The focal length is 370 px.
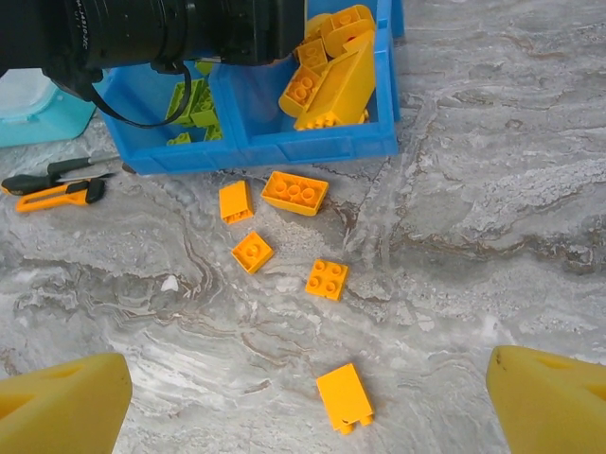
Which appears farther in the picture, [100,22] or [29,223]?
[29,223]

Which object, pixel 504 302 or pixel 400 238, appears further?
pixel 400 238

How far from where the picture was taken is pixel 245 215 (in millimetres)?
393

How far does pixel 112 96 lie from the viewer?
394 mm

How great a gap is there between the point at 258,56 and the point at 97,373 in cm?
23.9

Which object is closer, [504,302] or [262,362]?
[504,302]

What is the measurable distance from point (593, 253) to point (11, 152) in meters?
0.805

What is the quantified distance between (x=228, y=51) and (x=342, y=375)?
25.8cm

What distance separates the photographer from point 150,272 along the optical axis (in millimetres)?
405

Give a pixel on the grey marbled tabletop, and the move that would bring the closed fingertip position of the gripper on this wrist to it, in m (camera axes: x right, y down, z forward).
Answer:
[493, 218], offset (0.160, -0.043, 0.219)

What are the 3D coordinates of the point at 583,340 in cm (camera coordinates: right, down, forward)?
(19.4, 7.8, 25.4)

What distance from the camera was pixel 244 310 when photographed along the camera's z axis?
1.139ft

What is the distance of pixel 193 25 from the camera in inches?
9.35

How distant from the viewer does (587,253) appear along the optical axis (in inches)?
10.91

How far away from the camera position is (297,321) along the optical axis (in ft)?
1.070

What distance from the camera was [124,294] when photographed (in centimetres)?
40.2

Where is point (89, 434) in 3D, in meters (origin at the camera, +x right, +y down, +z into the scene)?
(-0.046, 0.044, 0.078)

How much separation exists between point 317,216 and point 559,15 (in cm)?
33.3
